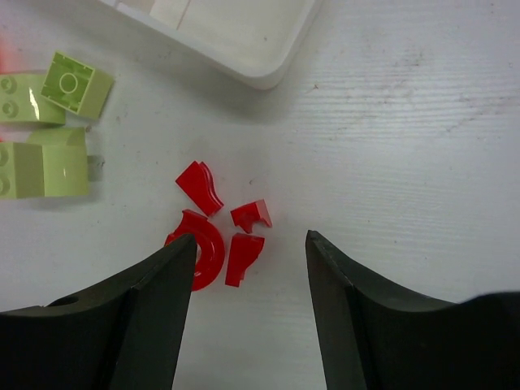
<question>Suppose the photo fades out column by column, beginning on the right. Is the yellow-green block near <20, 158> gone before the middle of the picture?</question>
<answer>No</answer>
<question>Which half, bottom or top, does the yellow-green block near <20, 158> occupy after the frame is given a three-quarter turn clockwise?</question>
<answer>Bottom</answer>
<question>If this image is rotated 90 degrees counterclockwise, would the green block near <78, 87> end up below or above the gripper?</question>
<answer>Below</answer>
